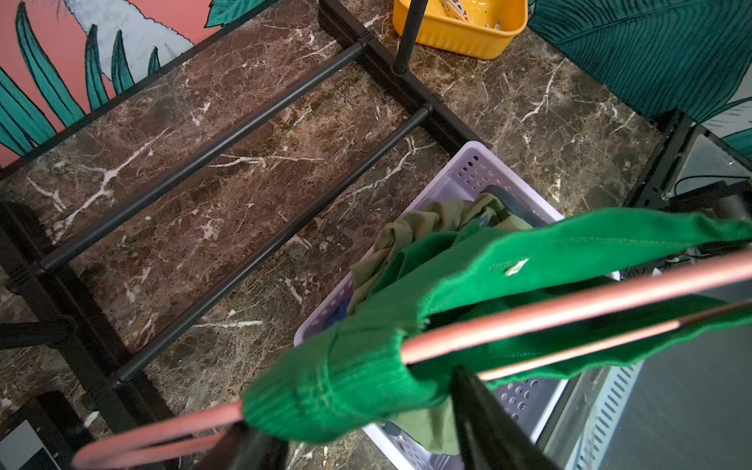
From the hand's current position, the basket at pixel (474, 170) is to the right.
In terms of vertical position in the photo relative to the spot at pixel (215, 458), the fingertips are further up.
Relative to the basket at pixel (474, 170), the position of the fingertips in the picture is lower.
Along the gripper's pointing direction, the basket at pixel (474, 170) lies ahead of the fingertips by 32.0 cm.
